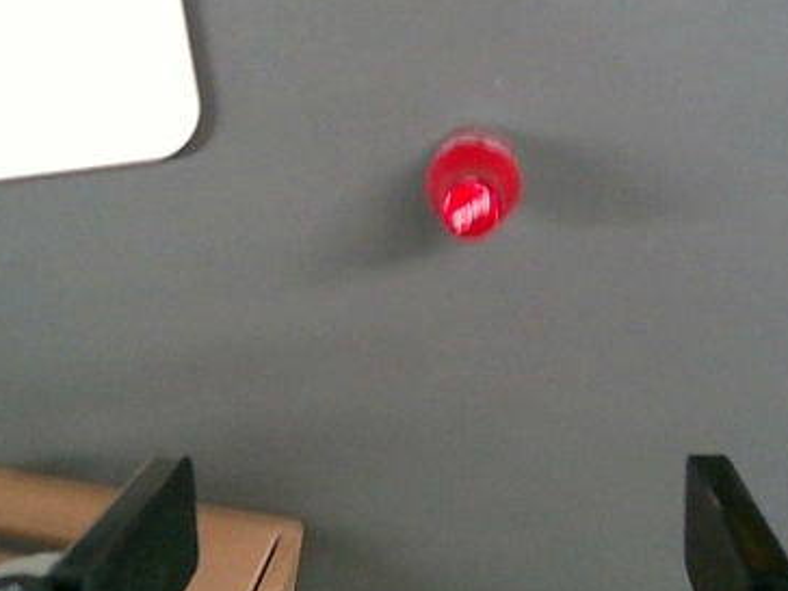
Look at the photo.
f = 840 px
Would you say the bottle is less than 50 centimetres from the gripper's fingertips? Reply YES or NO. YES.
